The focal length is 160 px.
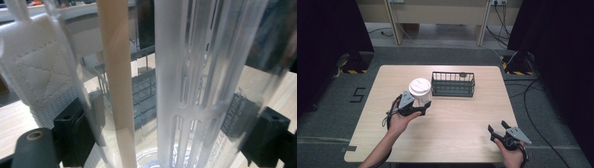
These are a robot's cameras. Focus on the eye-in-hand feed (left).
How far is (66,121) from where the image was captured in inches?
2.55

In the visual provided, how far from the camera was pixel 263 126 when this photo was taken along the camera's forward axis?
6.8 centimetres

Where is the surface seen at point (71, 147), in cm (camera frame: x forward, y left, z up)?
(6.8, 3.3, -2.8)

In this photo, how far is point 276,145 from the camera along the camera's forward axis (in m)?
0.067

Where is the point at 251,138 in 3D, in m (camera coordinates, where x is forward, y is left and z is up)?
(0.074, -0.049, -0.026)

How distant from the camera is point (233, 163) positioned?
0.773ft

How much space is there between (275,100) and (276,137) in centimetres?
36.7

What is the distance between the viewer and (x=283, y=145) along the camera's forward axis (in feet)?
0.213

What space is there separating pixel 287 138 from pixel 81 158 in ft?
0.294

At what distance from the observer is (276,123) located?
0.064 metres

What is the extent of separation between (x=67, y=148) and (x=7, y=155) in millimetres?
296

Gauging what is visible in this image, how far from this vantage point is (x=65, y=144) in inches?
2.65

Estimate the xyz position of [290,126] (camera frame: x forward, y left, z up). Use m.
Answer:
(0.291, -0.265, -0.079)

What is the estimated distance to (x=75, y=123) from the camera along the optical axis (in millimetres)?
67

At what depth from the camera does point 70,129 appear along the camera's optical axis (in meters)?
0.065
